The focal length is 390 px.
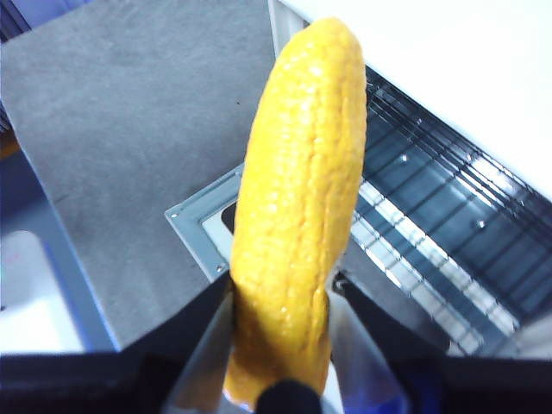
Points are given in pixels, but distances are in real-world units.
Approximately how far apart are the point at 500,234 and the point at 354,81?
13.36 inches

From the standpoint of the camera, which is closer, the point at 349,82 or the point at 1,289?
the point at 349,82

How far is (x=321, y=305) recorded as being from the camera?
112 mm

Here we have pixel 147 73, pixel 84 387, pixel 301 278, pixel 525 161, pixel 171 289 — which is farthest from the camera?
pixel 147 73

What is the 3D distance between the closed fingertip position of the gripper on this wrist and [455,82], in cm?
16.9

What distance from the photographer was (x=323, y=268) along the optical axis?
0.110m

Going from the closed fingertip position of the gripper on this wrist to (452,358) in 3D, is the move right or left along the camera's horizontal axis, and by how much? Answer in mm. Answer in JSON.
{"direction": "right", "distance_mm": 26}

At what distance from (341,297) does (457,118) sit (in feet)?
0.513

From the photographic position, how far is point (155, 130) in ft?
1.630

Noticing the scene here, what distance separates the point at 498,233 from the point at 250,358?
0.349 meters

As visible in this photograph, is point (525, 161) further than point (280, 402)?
Yes

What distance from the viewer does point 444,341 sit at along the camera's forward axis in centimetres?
34.9

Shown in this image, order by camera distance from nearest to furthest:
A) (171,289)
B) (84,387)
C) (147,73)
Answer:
(84,387)
(171,289)
(147,73)

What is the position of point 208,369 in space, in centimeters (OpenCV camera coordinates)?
(-1.8, 3.9, 9.3)

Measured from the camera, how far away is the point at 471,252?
1.245 ft

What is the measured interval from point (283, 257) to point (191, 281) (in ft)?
1.009

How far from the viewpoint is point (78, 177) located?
46.8 cm

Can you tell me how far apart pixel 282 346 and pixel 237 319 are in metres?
0.016

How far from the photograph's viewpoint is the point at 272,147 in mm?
109

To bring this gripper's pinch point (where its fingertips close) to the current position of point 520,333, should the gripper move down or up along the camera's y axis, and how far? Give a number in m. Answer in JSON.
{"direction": "down", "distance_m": 0.070}

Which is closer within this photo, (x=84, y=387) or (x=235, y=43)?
(x=84, y=387)

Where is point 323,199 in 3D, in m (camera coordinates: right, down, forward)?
(0.011, -0.002, 0.108)

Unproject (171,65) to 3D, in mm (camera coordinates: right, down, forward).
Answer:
(-159, -200, 555)

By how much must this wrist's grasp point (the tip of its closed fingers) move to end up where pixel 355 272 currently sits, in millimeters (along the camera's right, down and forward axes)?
(73, 40, 254)

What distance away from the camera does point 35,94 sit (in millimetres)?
543

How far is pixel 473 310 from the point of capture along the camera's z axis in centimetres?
35.8

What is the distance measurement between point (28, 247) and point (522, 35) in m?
0.486
